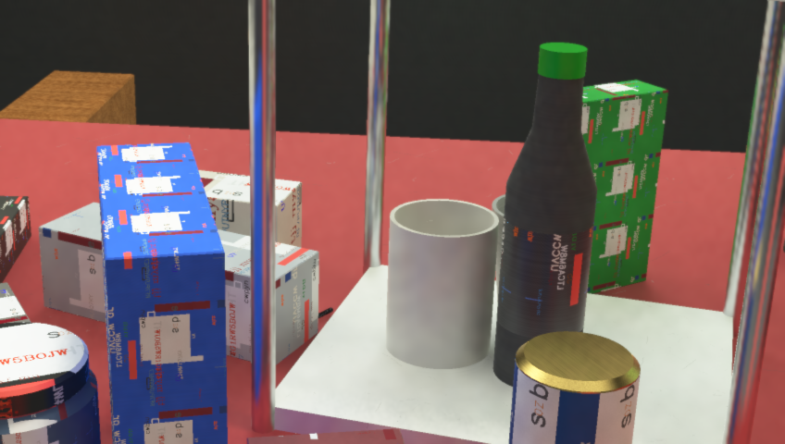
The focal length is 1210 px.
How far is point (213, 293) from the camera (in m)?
0.561
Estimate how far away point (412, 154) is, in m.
1.370
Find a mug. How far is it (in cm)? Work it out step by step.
Pixel: (441, 283)
Edge pixels: (437, 368), (445, 200)
Size in pixels = sqrt((445 - 437)**2 + (368 - 200)**2) = 168 px
Physical size ~ 12.4 cm
Depth = focal length * physical size / size in pixels = 1210 * 12.4 / 168 = 89.3 cm
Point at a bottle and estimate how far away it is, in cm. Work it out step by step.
Pixel: (547, 215)
Edge pixels: (505, 211), (593, 218)
Size in pixels = sqrt((593 - 505)**2 + (218 - 211)**2) = 88 px
Physical size ~ 5.8 cm
Depth = focal length * physical size / size in pixels = 1210 * 5.8 / 88 = 79.8 cm
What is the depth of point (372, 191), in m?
0.990
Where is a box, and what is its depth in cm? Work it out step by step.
Pixel: (162, 297)
Edge pixels: (104, 297), (225, 291)
Size in pixels = sqrt((225 - 104)**2 + (297 - 291)**2) = 121 px
Physical size ~ 5.5 cm
Depth = focal length * physical size / size in pixels = 1210 * 5.5 / 121 = 55.0 cm
